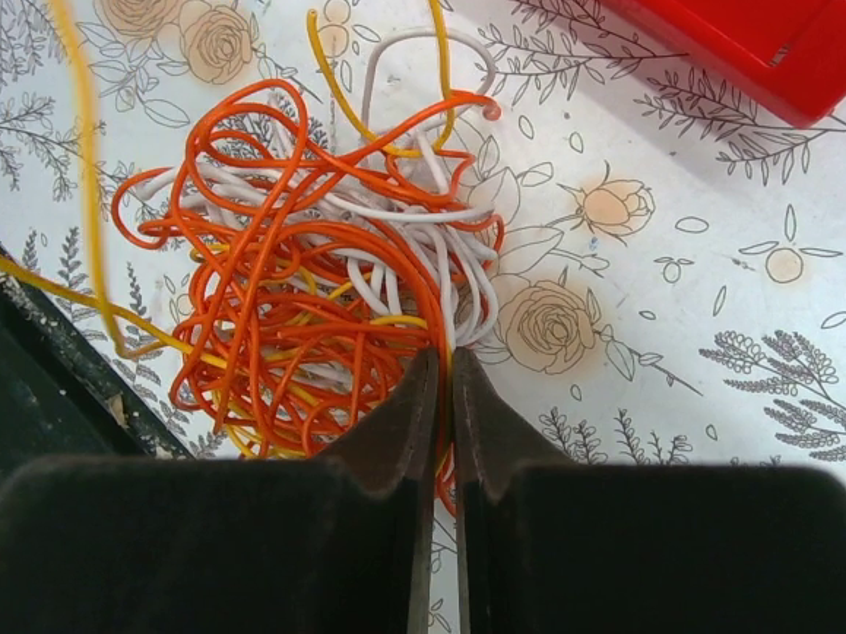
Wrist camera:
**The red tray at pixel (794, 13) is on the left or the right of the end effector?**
right

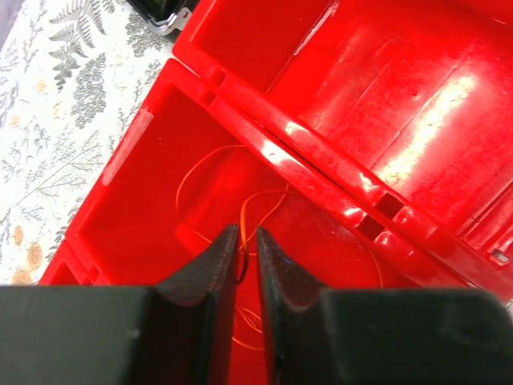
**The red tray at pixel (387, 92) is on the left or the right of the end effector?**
right

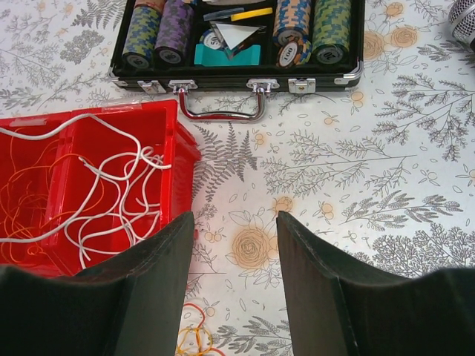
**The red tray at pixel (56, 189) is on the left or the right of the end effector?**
left

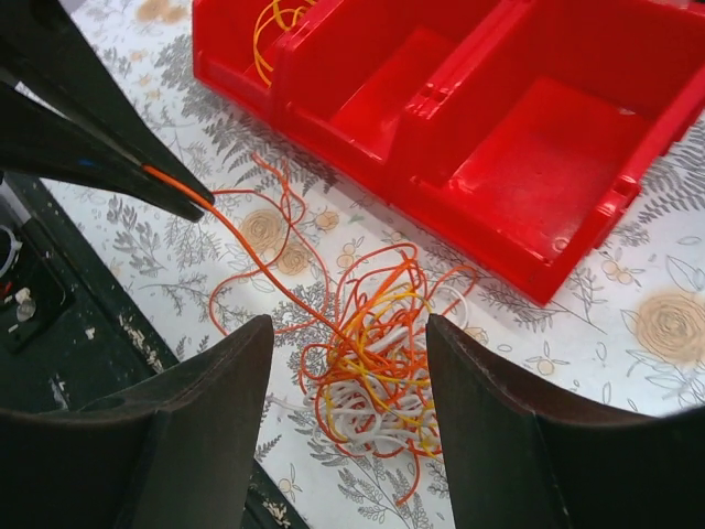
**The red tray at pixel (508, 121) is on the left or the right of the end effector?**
right

